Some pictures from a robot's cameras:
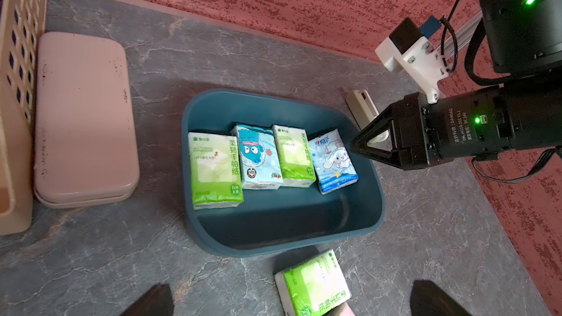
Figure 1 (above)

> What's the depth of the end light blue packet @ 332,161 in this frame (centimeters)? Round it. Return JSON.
{"result_cm": 35}
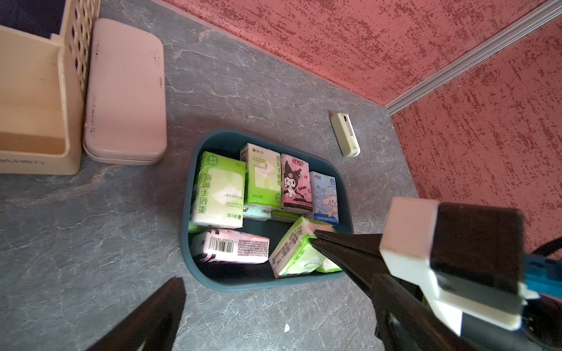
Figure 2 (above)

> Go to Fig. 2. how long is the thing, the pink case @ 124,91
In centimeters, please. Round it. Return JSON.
{"result_cm": 16}
